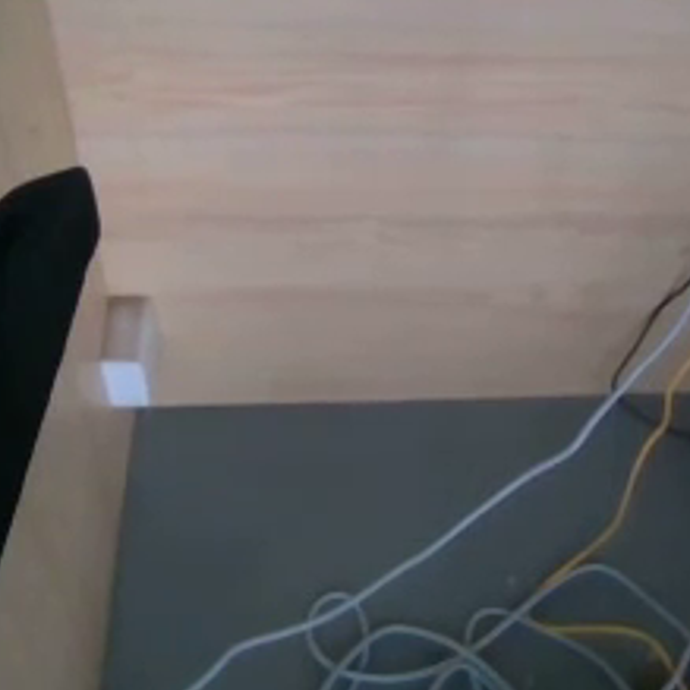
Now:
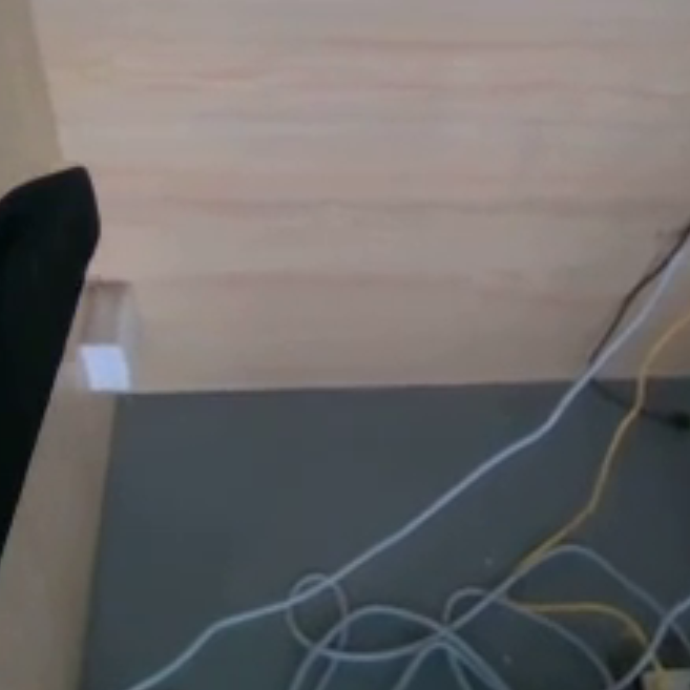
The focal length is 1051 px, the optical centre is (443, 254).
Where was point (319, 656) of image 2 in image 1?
[340, 678]
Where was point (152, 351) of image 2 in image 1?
[173, 366]
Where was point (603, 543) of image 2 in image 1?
[628, 563]
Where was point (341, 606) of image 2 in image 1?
[362, 626]
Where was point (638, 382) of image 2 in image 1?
[664, 399]
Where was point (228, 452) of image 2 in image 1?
[248, 468]
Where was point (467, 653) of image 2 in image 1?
[490, 675]
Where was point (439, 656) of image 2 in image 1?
[461, 678]
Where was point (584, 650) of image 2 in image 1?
[609, 674]
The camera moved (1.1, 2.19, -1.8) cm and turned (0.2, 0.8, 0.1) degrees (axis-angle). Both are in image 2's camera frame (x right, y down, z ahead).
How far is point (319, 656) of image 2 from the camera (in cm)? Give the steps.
Match in image 1: (340, 678)
Lens distortion: small
Without the rotation = (340, 678) rotated by (-0.2, -0.8, -0.1) degrees = (326, 683)
Shift in y = 683 - 656 = 27 px
Pixels from centre = 683 - 254 = 429 px
Depth = (focal length × move down - pixels from centre × move ahead) / shift = (1051 × 2.19 - 429 × (-1.8)) / 27 = (2301.69 - (-772.2)) / 27 = 3073.89 / 27 = 113.8 cm
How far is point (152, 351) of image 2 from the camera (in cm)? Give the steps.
Match in image 1: (173, 366)
Lens distortion: small
Without the rotation = (173, 366) rotated by (-0.2, -0.8, -0.1) degrees = (157, 371)
Shift in y = 371 - 351 = 20 px
Pixels from centre = 371 - 254 = 117 px
Depth = (focal length × move down - pixels from centre × move ahead) / shift = (1051 × 2.19 - 117 × (-1.8)) / 20 = (2301.69 - (-210.6)) / 20 = 2512.29 / 20 = 125.6 cm
